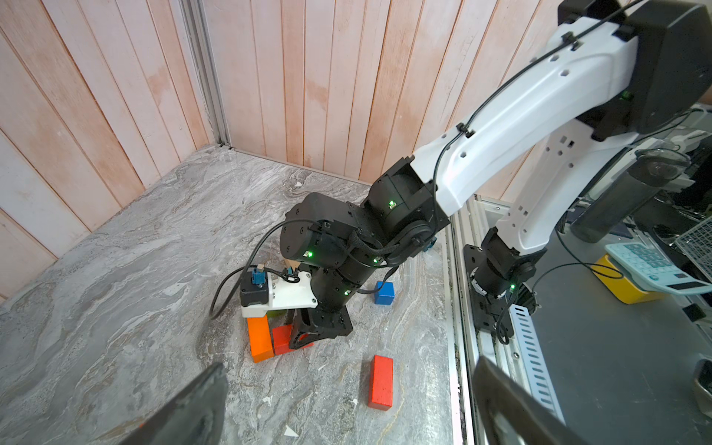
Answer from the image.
Prompt: lateral offset of the red block near (382, 366) from the gripper fingers? I need it in cm.
Response: right 4.8 cm

Prompt: Which way must you shift to be aligned with the small blue block near (384, 297): left or right?
Response: right

Prompt: What is the forward (approach-axis) distance from the jaw tips to the red block near (382, 366)? I need it in cm.
Response: approx. 17.6 cm

Prompt: How far ahead of the fingertips, along the gripper's axis, is the small blue block near (384, 297)? I need it in cm.
Response: approx. 28.5 cm

